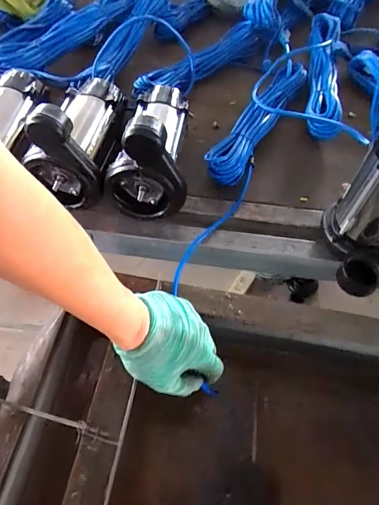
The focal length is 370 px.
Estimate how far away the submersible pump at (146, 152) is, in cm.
58.8
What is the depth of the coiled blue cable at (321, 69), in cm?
77.7
